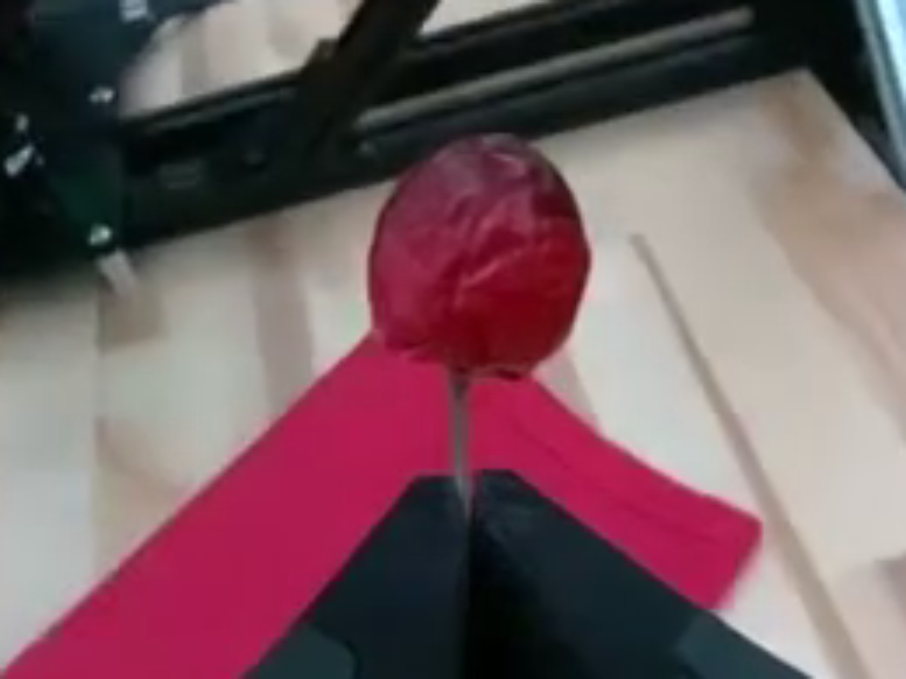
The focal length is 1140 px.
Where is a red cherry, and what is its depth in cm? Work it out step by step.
Position in the image: (477, 257)
Edges: (479, 138), (479, 372)
Apparent size = 372 − 138 = 234 px
True size ≈ 2.2 cm
Distance = focal length × true size ÷ apparent size = 1140 × 2.2 ÷ 234 = 10.7 cm
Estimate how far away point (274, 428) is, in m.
0.39
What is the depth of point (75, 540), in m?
0.39
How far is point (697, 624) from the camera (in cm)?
7.3
